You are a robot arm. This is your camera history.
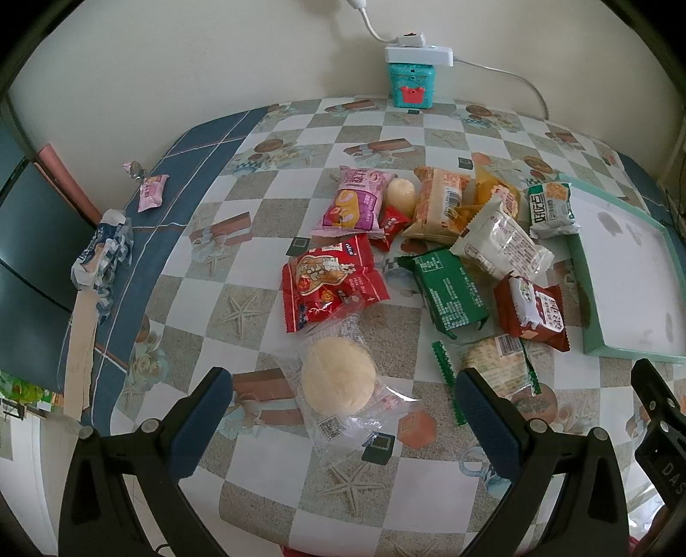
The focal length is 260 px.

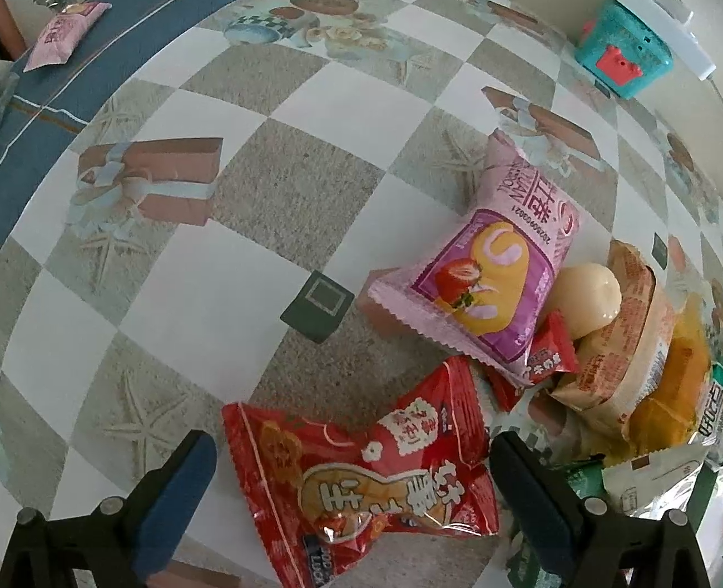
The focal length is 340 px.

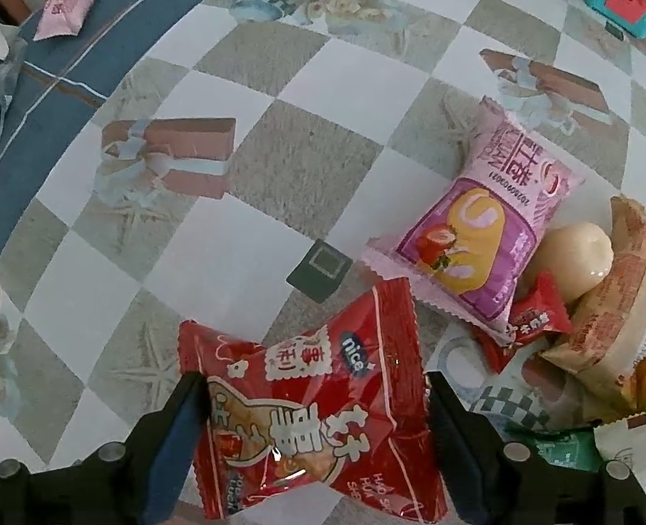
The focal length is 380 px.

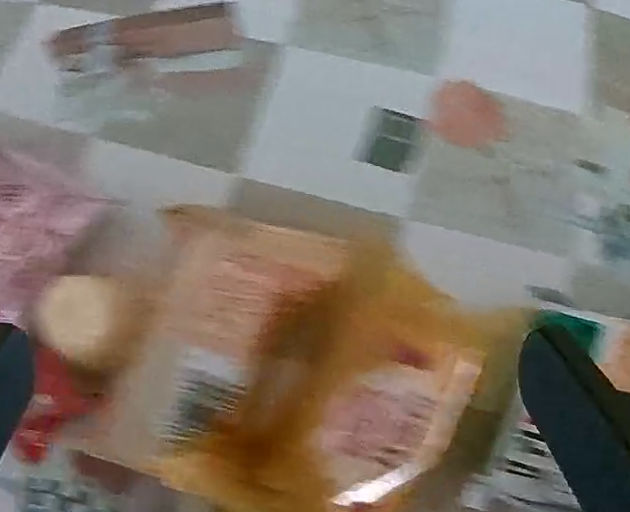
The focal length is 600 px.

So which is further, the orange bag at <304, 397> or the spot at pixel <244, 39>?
The spot at pixel <244, 39>
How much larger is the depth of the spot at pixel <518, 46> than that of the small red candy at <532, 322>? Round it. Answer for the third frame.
0.06 m
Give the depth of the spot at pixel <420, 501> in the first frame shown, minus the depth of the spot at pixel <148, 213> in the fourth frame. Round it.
-0.08 m
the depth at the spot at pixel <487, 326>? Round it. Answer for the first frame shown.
0.20 m
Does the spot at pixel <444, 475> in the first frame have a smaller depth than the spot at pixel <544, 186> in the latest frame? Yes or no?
Yes
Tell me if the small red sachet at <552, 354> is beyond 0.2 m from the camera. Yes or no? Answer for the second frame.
No
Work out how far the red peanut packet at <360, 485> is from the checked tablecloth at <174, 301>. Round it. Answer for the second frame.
0.10 m
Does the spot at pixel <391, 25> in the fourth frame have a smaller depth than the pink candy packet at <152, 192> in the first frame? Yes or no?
Yes
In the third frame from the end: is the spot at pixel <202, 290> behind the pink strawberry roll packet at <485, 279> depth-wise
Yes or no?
Yes
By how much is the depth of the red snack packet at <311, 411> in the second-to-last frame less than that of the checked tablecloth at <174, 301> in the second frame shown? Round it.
0.03 m
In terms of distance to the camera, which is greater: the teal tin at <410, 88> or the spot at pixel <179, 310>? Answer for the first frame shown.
The teal tin at <410, 88>
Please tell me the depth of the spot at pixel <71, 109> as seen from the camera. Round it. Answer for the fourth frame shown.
0.24 m
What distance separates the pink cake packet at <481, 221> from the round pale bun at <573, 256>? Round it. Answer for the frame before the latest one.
0.05 m
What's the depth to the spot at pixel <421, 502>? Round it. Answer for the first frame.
0.15 m
